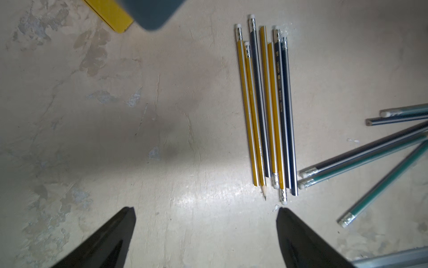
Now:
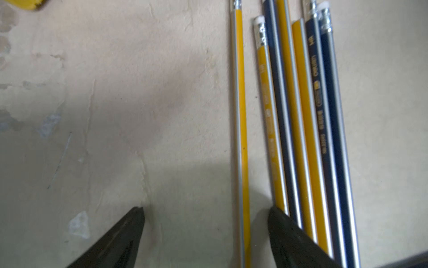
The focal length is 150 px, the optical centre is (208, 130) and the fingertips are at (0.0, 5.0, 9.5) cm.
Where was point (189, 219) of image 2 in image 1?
[214, 148]
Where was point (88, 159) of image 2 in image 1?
[158, 118]
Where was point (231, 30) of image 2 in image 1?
[237, 46]
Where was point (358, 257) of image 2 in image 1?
[295, 168]
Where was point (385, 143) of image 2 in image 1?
[312, 107]
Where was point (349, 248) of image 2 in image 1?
[291, 163]
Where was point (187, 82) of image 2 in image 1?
[211, 75]
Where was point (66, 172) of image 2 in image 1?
[145, 126]
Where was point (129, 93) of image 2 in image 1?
[179, 82]
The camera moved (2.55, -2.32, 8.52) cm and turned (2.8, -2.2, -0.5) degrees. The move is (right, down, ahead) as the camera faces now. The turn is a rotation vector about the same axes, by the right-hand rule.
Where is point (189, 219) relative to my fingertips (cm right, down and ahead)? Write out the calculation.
Same point in image 1: (214, 148)
Lens distortion: small
With the camera's turn undone = (214, 148) rotated by (-2.8, 2.2, 0.5) degrees = (220, 156)
Disparity in y = 156 − 219 = -63 px
Pixels from centre = 156 − 130 = 26 px
Depth = (focal length × move down − pixels from centre × move ahead) ÷ disparity = (150 × (-2.32) − 26 × 8.52) ÷ (-63) = (-348 − 221.52) ÷ (-63) = -569.52 ÷ (-63) = 9.0 cm
Right of the camera ≈ -1.1 cm
Down from the camera ≈ 5.0 cm
Offset = (right, down, depth) − fingertips = (-1.1, 5.0, 9.0) − (0.0, 5.0, 9.5) = (-1.1, 0.0, -0.5) cm
Between the fingers? yes
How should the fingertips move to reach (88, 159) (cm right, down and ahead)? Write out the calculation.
Same point in image 1: (158, 118)
Lens distortion: small
With the camera's turn undone = (158, 118) rotated by (-2.8, 2.2, 0.5) degrees = (165, 125)
Disparity in x = 165 − 88 = 77 px
Pixels from centre = 165 − 208 = -43 px
Depth = (focal length × move right − pixels from centre × move ahead) ÷ disparity = (150 × 2.55 − (-43) × 8.52) ÷ 77 = (382.5 − (-366.36)) ÷ 77 = 748.86 ÷ 77 = 9.7 cm
Right of the camera ≈ -7.7 cm
Down from the camera ≈ 1.7 cm
Offset = (right, down, depth) − fingertips = (-7.7, 1.7, 9.7) − (0.0, 5.0, 9.5) = (-7.7, -3.3, 0.2) cm
Between the fingers? no
